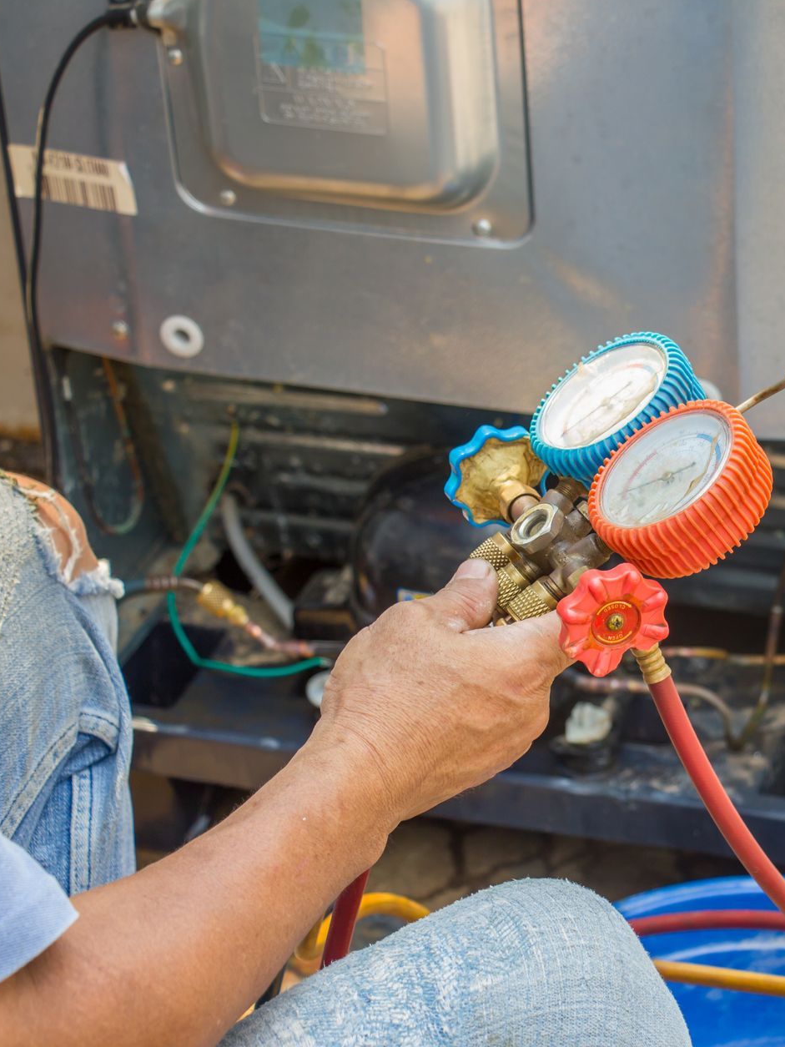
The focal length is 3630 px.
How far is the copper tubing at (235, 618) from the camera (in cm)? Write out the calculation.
Endpoints: (130, 580), (336, 658)
Actual span ≈ 14.9 cm
Span in the image = √((336 − 130)² + (658 − 580)²) = 220 px
Depth = focal length × actual span ÷ span in the image = 3630 × 14.9 ÷ 220 = 245.8 cm
